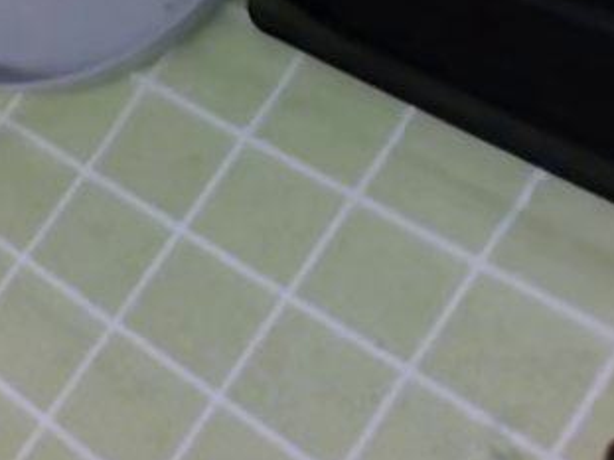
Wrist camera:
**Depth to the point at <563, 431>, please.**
33 cm from the camera.

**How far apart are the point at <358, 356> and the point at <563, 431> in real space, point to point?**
About 6 cm apart.

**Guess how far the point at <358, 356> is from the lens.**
Approximately 36 cm.

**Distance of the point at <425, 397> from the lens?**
The camera is 35 cm from the point at <425, 397>.

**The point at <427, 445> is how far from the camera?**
Its depth is about 34 cm.

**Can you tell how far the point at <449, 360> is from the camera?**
Its depth is about 35 cm.

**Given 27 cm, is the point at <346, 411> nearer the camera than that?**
Nope.

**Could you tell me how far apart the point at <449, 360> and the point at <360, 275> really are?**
It's about 4 cm.

